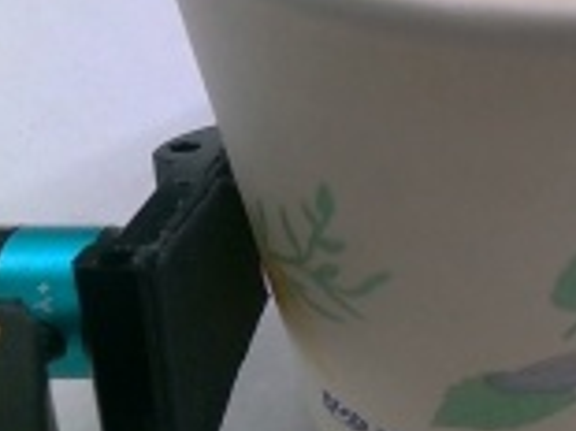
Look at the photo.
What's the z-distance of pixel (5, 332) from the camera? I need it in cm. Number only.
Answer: 6.8
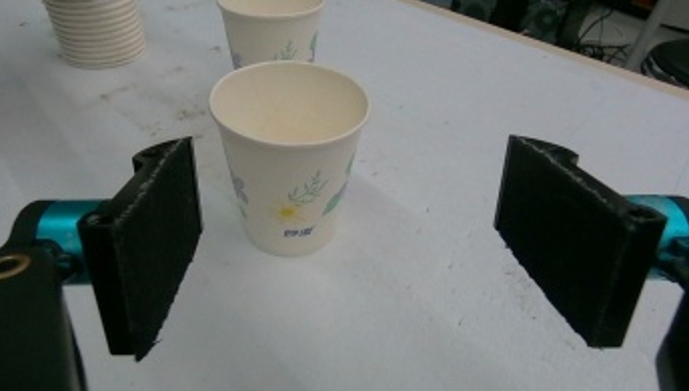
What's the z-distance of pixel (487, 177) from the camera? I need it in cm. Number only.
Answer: 29.0
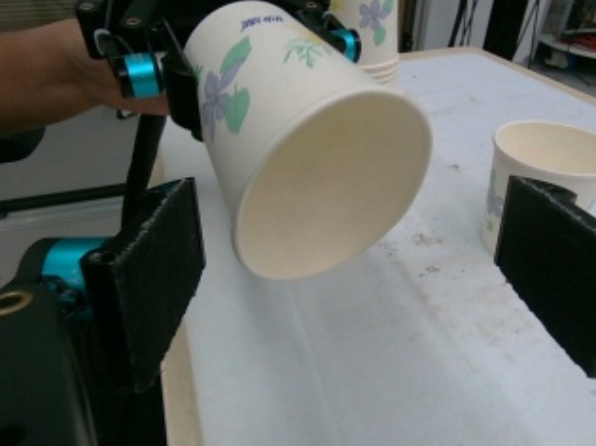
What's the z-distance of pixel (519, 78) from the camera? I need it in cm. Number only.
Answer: 55.7
